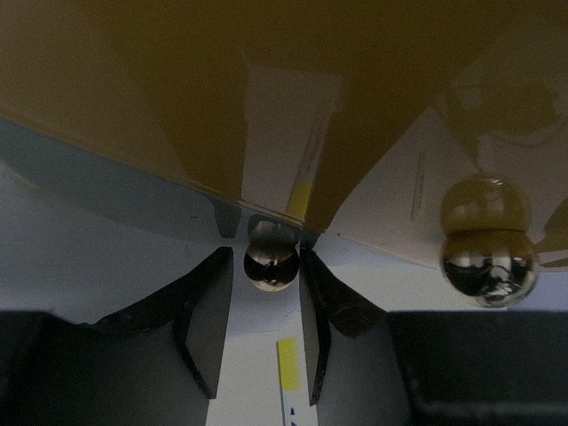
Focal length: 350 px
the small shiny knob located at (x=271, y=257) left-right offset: Right: 3 mm.
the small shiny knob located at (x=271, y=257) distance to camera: 139 mm.
